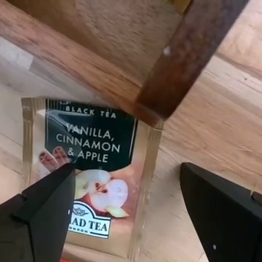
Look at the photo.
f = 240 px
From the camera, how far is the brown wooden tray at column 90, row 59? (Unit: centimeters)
9.2 cm.
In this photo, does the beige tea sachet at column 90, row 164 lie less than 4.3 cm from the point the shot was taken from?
No.
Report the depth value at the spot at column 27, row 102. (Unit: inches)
3.9 in.
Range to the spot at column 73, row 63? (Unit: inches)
3.7 in.
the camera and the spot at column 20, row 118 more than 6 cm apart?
Yes.
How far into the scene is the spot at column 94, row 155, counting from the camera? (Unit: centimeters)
9.8 cm.
